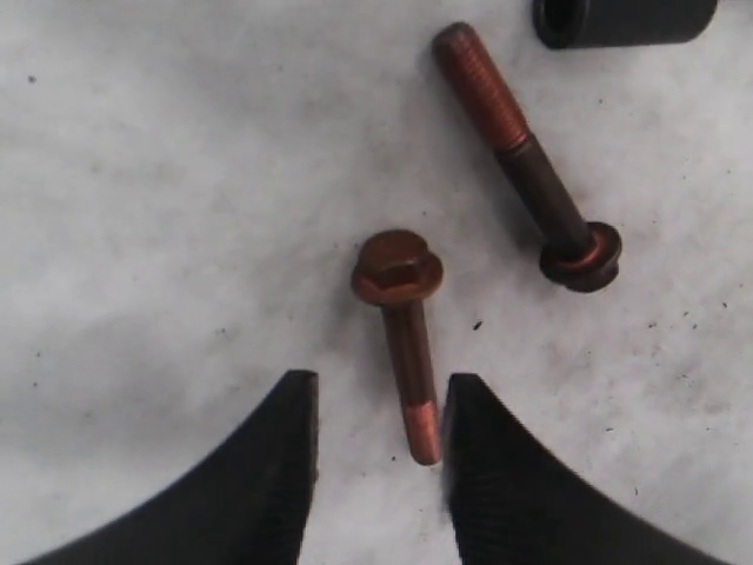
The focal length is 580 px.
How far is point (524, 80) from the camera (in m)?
0.134
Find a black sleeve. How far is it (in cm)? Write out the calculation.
Location: (625, 18)
Edges: (533, 24), (708, 24)
Span in the image = 708 - 533 = 175 px
Actual span ~ 3.7 cm
Depth = focal length * actual span / span in the image = 580 * 3.7 / 175 = 12.3 cm
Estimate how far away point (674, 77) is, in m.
0.150
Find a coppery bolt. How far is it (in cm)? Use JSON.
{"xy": [400, 328], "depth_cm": 13.9}
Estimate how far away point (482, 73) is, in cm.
11.9
